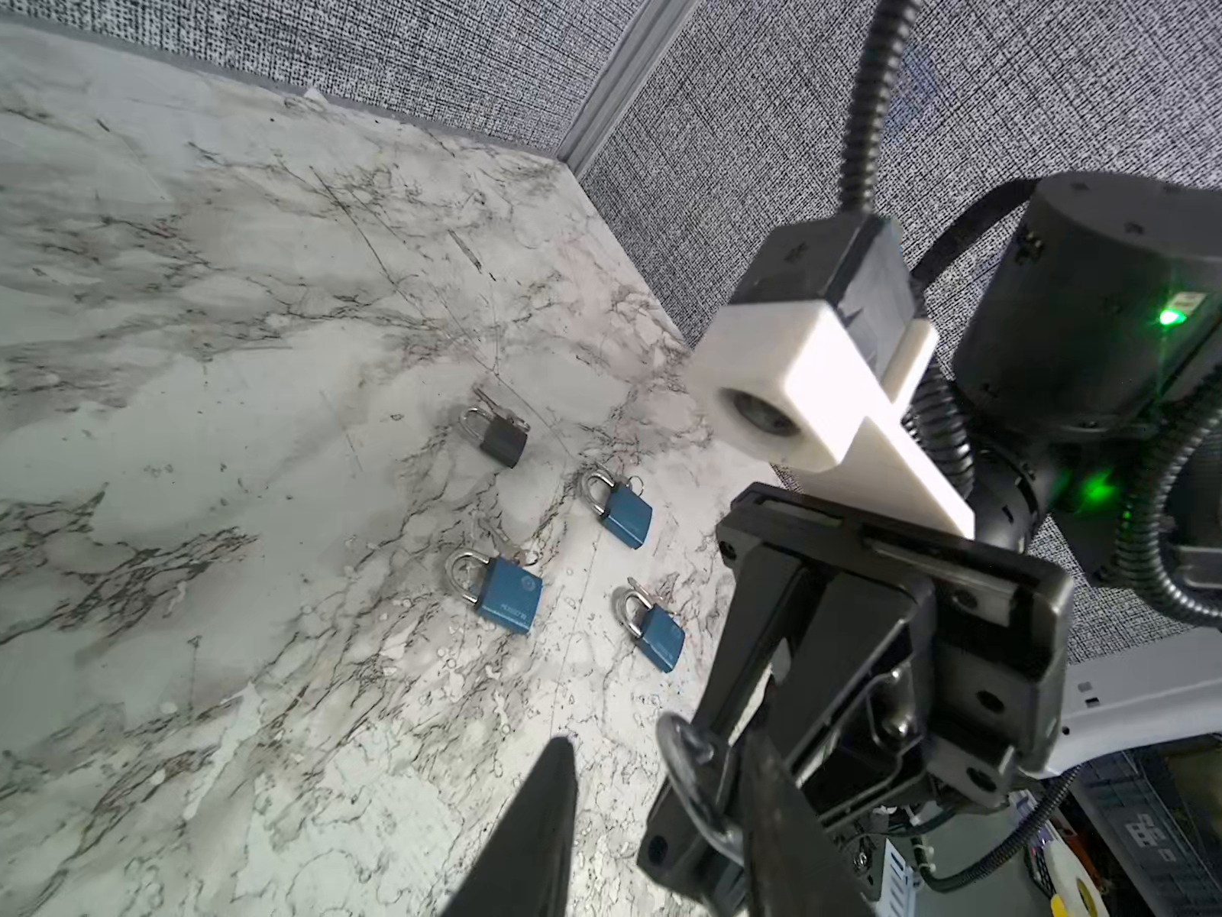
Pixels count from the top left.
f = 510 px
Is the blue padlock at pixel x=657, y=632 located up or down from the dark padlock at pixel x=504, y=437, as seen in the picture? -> down
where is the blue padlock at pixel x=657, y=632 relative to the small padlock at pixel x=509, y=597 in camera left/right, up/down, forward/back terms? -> right by 92 millimeters, down by 42 millimeters, forward by 73 millimeters
